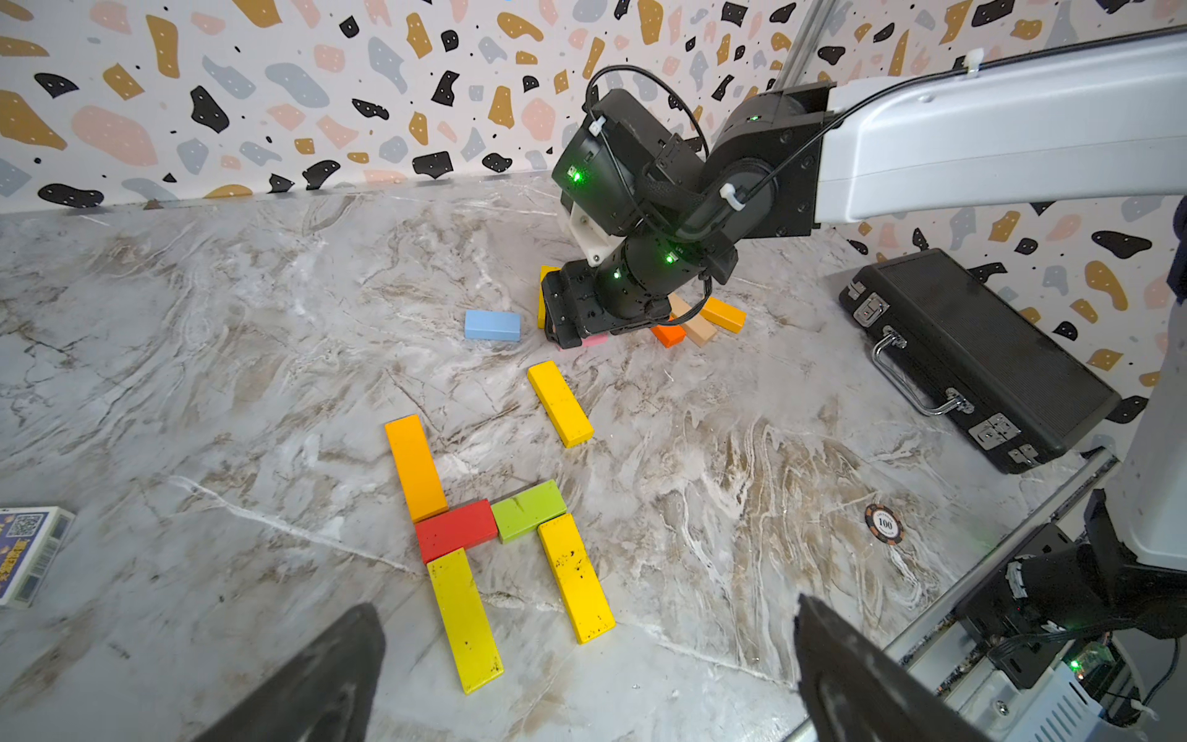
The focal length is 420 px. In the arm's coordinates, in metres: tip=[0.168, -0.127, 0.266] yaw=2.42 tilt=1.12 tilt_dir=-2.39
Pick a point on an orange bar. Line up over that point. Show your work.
Orange bar: pixel (415, 465)
Going straight down, the gripper lands at: (511, 686)
Gap right in the image ≈ -0.098 m
Gap up in the image ≈ 0.147 m
Image right, in the arm's axes = (cos(yaw), sin(yaw)) = (cos(2.42), sin(2.42)) = (-0.751, 0.661)
Image up, in the arm's axes = (-sin(yaw), cos(yaw)) = (-0.661, -0.751)
Move = gap right * image right + gap up * image up = -0.098 * (-0.751, 0.661) + 0.147 * (-0.661, -0.751) = (-0.024, -0.175) m
Goal = tip + move = (0.168, -0.127) + (-0.024, -0.175) = (0.144, -0.302) m
Distance to move = sqrt((-0.024)^2 + (-0.175)^2) = 0.177 m
Lined up to begin with (within 0.02 m)? 0.177 >= 0.02, so no
